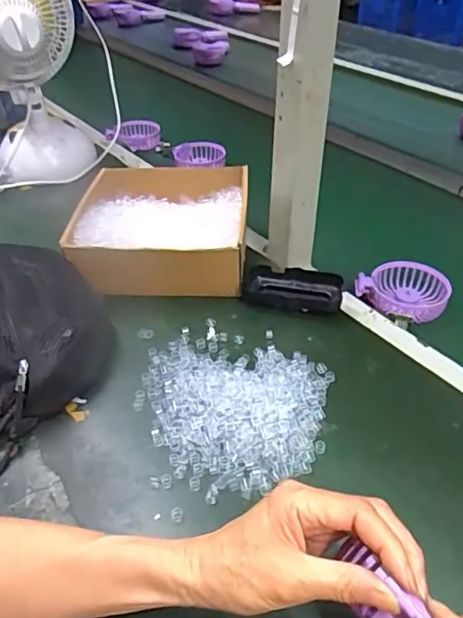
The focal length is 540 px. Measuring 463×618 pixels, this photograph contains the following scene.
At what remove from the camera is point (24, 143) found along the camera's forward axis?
33.84 inches

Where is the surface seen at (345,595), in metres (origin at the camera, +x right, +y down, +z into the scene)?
(0.060, 0.152, 0.290)

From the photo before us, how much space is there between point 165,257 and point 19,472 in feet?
0.843

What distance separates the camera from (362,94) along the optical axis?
119.4cm

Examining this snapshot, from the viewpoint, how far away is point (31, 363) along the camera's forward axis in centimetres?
48.4

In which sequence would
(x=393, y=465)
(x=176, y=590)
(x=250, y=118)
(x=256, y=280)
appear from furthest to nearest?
(x=250, y=118) → (x=256, y=280) → (x=393, y=465) → (x=176, y=590)

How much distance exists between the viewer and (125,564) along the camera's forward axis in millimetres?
335

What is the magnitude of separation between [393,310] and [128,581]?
0.416 metres

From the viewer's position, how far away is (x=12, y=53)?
77.2 centimetres

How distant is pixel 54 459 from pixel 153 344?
0.504 feet

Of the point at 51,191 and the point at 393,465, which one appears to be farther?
the point at 51,191

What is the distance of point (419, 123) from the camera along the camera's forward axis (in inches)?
43.39

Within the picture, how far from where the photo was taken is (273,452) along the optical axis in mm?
458

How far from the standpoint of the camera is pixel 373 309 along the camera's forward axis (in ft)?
2.049

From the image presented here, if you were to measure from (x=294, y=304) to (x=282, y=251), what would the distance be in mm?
90

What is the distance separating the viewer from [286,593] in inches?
11.67

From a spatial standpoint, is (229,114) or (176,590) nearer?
(176,590)

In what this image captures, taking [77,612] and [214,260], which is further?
[214,260]

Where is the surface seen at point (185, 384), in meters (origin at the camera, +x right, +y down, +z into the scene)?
(-0.044, 0.072, 0.517)

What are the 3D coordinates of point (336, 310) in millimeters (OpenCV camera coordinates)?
(114, 2, 592)

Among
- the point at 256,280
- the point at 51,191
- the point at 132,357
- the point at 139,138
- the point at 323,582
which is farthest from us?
the point at 139,138

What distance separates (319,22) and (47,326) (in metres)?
0.386

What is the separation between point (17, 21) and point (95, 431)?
58.9cm
